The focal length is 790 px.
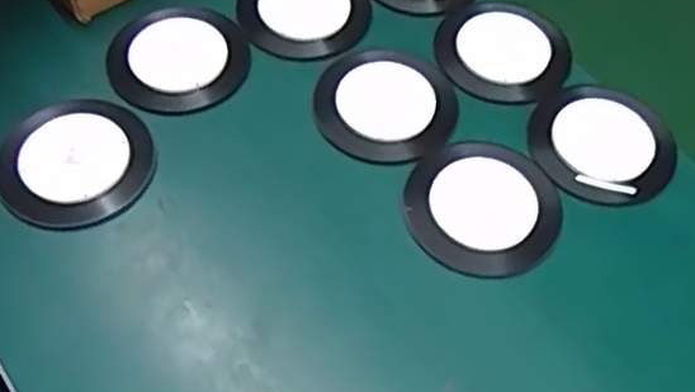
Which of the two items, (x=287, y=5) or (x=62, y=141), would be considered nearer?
(x=62, y=141)

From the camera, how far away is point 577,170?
0.537 metres

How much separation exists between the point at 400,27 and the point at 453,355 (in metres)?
0.269

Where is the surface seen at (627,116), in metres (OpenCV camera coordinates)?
(0.196, -0.056, 0.553)

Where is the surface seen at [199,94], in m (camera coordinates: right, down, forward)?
(-0.105, -0.072, 0.565)

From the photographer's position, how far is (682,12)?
2.196ft

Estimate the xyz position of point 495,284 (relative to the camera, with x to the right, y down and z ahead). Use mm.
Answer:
(91, 55, 490)

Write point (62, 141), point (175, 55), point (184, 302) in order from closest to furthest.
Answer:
point (184, 302) → point (62, 141) → point (175, 55)

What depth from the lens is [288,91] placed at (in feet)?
1.857

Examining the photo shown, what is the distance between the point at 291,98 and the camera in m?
0.563

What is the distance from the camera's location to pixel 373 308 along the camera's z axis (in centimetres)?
47.6

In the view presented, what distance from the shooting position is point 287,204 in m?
0.510

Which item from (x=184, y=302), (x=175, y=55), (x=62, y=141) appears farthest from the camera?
(x=175, y=55)

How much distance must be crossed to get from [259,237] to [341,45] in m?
0.183

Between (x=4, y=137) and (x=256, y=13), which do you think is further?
(x=256, y=13)

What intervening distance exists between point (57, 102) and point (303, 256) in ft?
0.691

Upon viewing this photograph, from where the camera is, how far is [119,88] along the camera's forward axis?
56.8 cm

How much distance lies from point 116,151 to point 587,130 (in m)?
0.321

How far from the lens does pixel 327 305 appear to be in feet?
1.556

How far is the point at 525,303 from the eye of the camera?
1.590 feet

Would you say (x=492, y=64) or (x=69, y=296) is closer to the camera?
(x=69, y=296)

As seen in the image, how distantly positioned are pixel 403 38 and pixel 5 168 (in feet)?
0.971

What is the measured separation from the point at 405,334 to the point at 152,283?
0.155 meters
